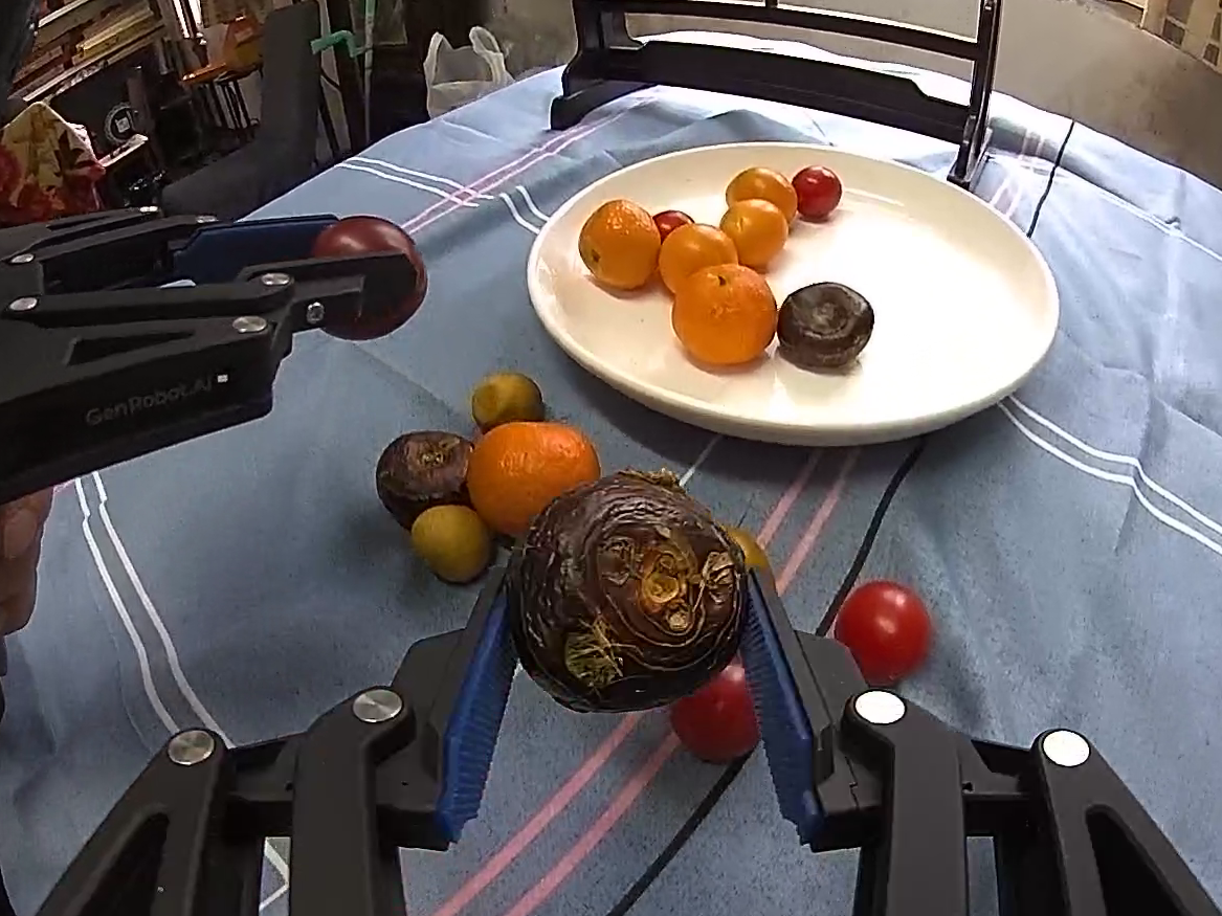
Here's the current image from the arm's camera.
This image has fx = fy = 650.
> To put the glossy red tomato at pixel x=816, y=183 dead centre, is aiming the camera a bit more to the left the correct fix?
no
> Which way would a fan aimed from the dark brown fruit at pixel x=624, y=580 at the glossy red tomato at pixel x=816, y=183 push the air, left or right as seen by the camera?
right
> If the photo were flipped upside down, which of the dark brown fruit at pixel x=624, y=580 or the glossy red tomato at pixel x=816, y=183 would end up nearer the bottom edge?
the glossy red tomato
> Imagine wiping the image blank with a sideways stroke beginning at the right border. Does the white plate at pixel x=961, y=292 vanish ahead of the centre point?
yes
> If the camera turned away from the white plate at pixel x=961, y=292 by mistake, from which edge of the view would the white plate at pixel x=961, y=292 leave, left or right?
right
